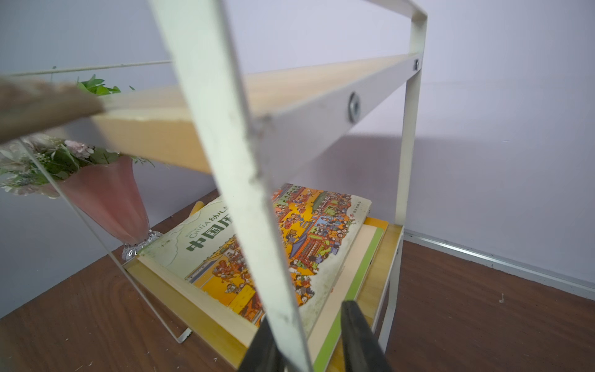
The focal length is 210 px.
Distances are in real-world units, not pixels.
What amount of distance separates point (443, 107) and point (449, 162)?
0.300 feet

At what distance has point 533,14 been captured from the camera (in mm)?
251

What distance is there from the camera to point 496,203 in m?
0.355

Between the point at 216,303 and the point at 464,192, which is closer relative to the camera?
the point at 216,303

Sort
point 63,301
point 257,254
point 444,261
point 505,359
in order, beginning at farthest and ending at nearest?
point 63,301
point 444,261
point 505,359
point 257,254

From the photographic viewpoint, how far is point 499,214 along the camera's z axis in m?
0.359

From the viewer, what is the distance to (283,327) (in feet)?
0.208

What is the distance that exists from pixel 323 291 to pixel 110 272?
0.581 m

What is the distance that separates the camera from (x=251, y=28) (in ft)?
1.527

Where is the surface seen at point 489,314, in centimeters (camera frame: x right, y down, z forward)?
(29.3, 18.8, 32.3)

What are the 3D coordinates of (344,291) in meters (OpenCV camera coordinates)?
(0.041, 0.093, 0.194)

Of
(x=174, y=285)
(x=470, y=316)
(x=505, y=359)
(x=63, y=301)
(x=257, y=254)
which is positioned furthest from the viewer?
(x=63, y=301)

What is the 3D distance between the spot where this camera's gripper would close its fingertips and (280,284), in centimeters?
4.8

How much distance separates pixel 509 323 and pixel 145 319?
1.993ft

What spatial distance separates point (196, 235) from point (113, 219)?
30.8cm

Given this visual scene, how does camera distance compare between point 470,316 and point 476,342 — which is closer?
point 476,342

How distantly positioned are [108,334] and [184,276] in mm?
304

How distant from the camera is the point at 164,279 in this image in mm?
230

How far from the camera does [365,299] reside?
0.195 m

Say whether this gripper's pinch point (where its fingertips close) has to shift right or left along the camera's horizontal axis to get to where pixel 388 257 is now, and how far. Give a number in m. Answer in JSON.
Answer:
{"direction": "right", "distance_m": 0.095}

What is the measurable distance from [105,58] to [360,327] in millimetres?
749

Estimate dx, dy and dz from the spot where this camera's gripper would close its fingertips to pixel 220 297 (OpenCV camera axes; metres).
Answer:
(-0.080, 0.053, 0.111)

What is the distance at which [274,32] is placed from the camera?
439mm

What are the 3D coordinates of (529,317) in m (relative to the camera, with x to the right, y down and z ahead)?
(0.344, 0.187, 0.313)

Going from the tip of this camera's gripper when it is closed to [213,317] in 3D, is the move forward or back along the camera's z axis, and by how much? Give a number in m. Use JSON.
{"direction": "forward", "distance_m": 0.098}

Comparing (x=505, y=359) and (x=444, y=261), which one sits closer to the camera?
(x=505, y=359)

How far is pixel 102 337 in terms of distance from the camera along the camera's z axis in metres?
0.370
